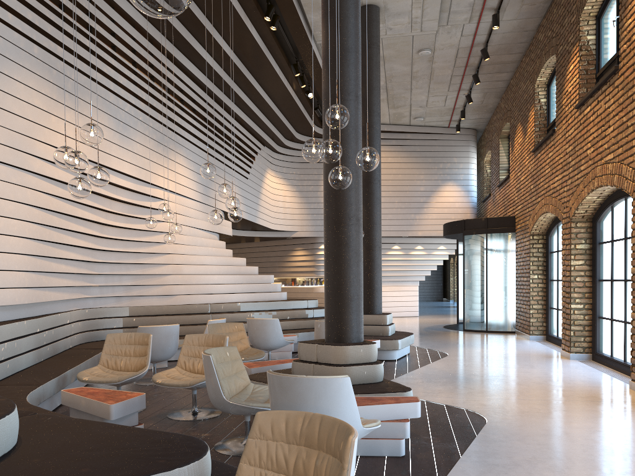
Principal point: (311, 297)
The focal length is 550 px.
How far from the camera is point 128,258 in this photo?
889 centimetres

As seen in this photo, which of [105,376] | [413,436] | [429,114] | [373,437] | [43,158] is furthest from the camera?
[429,114]

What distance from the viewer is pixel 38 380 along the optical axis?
523 centimetres

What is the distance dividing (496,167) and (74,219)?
1217cm

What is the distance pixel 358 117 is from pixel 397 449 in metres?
3.03

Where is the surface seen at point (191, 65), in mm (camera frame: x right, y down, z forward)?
(-2232, -4317, 10180)

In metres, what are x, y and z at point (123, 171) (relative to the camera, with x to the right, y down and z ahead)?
(-2.69, -1.79, 7.84)

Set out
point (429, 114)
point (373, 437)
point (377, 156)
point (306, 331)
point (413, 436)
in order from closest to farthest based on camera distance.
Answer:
point (377, 156), point (373, 437), point (413, 436), point (306, 331), point (429, 114)

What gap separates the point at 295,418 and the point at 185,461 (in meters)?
0.50

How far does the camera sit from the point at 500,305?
13.0m

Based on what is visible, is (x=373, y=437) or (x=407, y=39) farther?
(x=407, y=39)

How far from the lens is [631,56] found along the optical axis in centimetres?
627

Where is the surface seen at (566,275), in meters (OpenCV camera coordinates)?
(4.13, -0.35, 8.85)

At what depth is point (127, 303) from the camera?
916cm

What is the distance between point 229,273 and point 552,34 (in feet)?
23.8

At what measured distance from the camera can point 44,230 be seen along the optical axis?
6.34 m

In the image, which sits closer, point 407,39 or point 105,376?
point 105,376

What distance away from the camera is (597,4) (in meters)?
7.85

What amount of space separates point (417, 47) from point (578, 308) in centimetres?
638

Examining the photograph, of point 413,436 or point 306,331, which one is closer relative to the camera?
point 413,436

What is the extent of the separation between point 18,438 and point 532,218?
35.0ft

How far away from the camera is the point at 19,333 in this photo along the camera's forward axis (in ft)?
18.8

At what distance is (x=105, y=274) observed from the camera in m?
9.00
